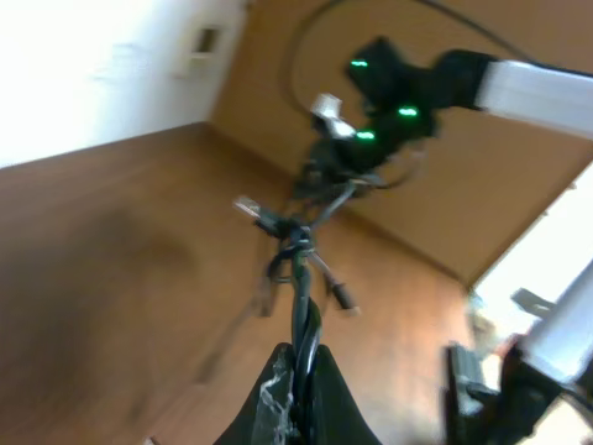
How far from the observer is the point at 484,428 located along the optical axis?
1.663ft

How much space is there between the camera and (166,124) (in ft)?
3.005

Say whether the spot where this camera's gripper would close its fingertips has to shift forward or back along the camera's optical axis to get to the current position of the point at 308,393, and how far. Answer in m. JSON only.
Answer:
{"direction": "back", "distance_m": 0.025}

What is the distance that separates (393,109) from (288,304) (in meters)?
0.326

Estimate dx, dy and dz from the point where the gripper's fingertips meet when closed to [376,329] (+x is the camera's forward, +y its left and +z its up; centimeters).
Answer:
(57.5, -13.2, -14.6)

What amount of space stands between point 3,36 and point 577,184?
3.390 feet

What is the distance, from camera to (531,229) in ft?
2.992

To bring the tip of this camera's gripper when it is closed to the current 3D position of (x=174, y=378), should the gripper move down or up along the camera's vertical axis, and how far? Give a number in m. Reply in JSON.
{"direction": "down", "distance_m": 0.133}

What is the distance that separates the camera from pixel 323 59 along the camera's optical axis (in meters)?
0.938

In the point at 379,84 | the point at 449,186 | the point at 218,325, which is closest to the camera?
the point at 379,84

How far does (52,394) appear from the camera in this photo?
0.365m

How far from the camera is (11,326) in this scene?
400mm

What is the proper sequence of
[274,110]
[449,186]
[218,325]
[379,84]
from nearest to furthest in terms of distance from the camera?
[379,84], [218,325], [449,186], [274,110]

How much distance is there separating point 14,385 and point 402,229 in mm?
859

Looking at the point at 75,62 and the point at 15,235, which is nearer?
the point at 15,235

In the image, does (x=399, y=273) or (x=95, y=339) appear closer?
(x=95, y=339)

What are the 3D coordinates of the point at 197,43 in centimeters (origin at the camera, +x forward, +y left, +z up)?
(84.7, 20.8, 37.5)

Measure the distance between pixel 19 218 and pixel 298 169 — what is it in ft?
2.179

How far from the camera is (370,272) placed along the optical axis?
82.4cm

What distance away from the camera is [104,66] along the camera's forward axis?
64.7 cm

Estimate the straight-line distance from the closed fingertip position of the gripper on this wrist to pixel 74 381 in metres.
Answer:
0.377

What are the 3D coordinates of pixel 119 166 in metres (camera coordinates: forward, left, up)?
(0.720, 0.313, 0.100)

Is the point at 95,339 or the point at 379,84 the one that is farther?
the point at 379,84

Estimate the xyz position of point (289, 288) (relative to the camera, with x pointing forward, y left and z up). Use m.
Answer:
(0.654, 0.010, -0.107)

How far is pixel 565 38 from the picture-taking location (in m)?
0.742

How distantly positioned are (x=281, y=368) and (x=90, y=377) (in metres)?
0.392

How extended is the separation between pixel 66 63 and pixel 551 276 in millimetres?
2699
